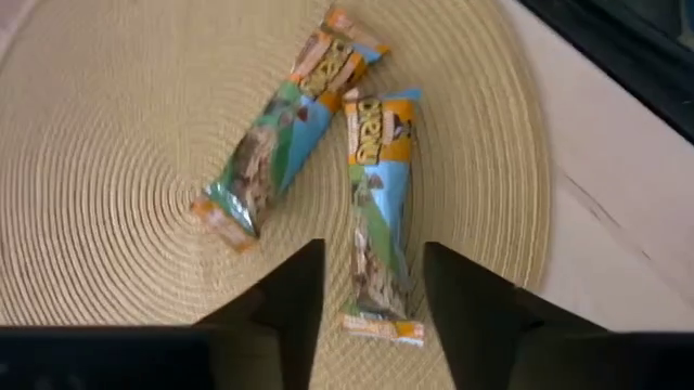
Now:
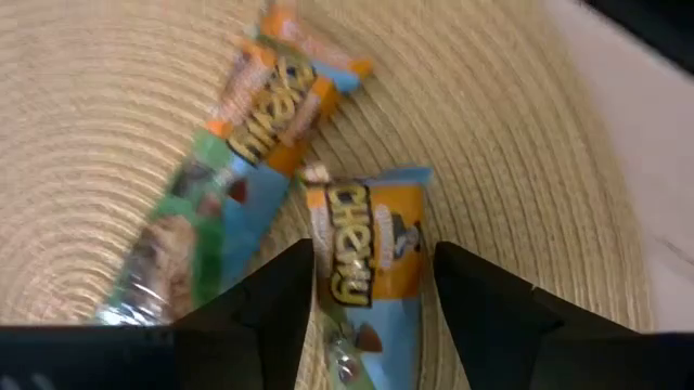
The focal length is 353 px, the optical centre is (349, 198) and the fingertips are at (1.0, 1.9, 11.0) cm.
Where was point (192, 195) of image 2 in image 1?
[276, 114]
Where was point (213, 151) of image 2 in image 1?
[289, 90]
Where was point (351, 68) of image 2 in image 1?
[376, 49]
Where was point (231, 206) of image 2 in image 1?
[297, 122]
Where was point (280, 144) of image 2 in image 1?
[328, 89]
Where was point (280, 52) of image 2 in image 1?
[334, 36]
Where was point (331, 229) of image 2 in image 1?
[358, 125]
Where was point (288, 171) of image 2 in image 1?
[332, 107]
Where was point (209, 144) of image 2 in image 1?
[288, 86]
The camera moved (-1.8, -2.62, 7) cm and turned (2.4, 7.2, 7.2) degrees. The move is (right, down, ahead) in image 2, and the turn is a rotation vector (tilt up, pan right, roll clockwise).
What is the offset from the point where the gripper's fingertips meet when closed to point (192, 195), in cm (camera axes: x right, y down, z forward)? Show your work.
In image 1: (276, 114)
Lens distortion: small
Without the rotation = (276, 114) rotated by (-2.4, -7.2, -7.2) degrees = (220, 140)
Parallax in y = 140 − 195 = -55 px
Pixels from centre = 140 − 198 = -58 px
Depth = (focal length × move down − pixels from centre × move ahead) / parallax = (353 × (-2.62) − (-58) × 7) / (-55) = (-924.86 − (-406)) / (-55) = -518.86 / (-55) = 9.4 cm
Right of the camera = (x − centre x) × depth / focal length = (192 − 349) × 9.4 / 353 = -4.2 cm
Down from the camera = (y − centre y) × depth / focal length = (195 − 198) × 9.4 / 353 = -0.1 cm
Offset = (right, down, depth) − fingertips = (-4.2, -0.1, 9.4) − (1.0, 1.9, 11.0) = (-5.2, -2.0, -1.6) cm
Would closing now pinch that exact spot? no
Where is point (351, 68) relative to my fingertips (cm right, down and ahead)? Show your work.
In image 1: (376, 49)
Lens distortion: small
Without the rotation = (376, 49) rotated by (-2.4, -7.2, -7.2) degrees = (314, 66)
Parallax in x = 314 − 351 = -37 px
Pixels from centre = 314 − 349 = -35 px
Depth = (focal length × move right − pixels from centre × move ahead) / parallax = (353 × (-1.8) − (-35) × 7) / (-37) = (-635.4 − (-245)) / (-37) = -390.4 / (-37) = 10.6 cm
Right of the camera = (x − centre x) × depth / focal length = (351 − 349) × 10.6 / 353 = 0.1 cm
Down from the camera = (y − centre y) × depth / focal length = (68 − 198) × 10.6 / 353 = -3.9 cm
Offset = (right, down, depth) − fingertips = (0.1, -3.9, 10.6) − (1.0, 1.9, 11.0) = (-0.9, -5.8, -0.4) cm
Would closing now pinch that exact spot? no
